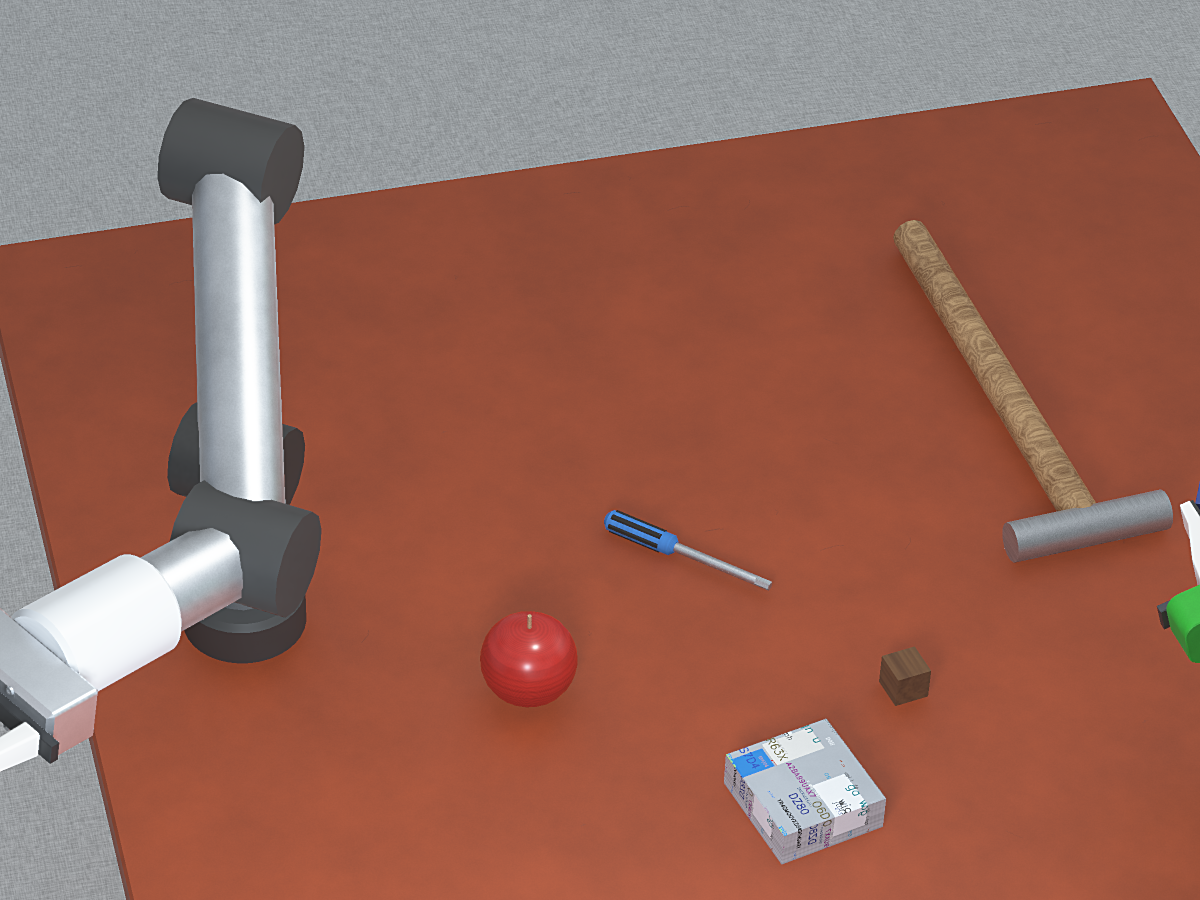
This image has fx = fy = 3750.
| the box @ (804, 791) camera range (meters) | 2.26 |
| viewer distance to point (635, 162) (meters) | 2.75 |
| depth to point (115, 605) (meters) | 1.96 |
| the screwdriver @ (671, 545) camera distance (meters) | 2.44 |
